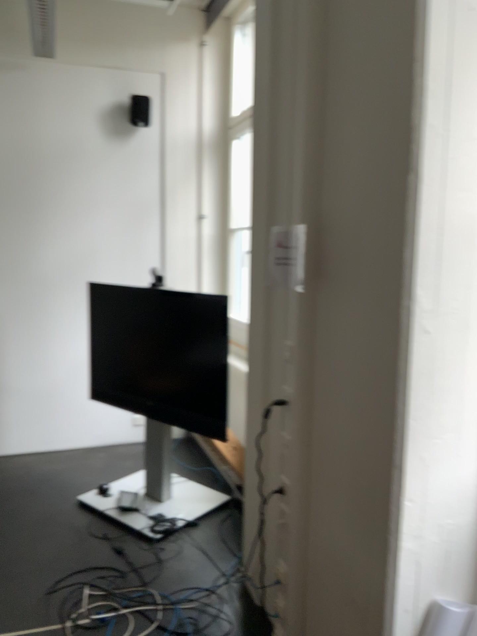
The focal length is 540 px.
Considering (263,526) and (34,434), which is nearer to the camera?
(263,526)

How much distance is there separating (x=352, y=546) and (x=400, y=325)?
2.61ft

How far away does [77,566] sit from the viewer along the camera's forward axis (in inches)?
108

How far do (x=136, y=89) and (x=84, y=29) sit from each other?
0.55 m

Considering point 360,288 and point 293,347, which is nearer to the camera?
point 360,288

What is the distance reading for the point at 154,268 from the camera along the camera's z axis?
14.4ft

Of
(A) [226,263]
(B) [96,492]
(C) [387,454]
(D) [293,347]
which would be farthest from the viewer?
(A) [226,263]

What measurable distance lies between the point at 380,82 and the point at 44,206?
10.4 feet

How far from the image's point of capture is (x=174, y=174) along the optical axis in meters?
4.36

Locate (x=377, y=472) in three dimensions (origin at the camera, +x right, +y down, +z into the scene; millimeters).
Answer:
(417, 479, 1592)

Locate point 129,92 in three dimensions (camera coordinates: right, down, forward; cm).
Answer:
(-85, -172, 420)

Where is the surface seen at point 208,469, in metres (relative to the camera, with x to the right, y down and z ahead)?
(-0.21, 1.16, 3.92)

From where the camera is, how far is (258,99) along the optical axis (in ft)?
7.95

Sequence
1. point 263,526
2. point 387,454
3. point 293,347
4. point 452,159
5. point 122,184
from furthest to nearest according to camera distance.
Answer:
point 122,184 > point 263,526 > point 293,347 > point 387,454 > point 452,159

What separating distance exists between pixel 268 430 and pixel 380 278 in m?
1.13

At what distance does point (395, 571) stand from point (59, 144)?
3.74 meters

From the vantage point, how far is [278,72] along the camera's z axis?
7.50 ft

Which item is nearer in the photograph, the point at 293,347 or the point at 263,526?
the point at 293,347

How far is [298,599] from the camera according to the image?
2.04 m

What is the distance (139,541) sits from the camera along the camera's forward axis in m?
2.97

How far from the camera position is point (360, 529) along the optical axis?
1.70m

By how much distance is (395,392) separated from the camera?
1.49 m

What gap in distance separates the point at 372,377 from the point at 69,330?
126 inches
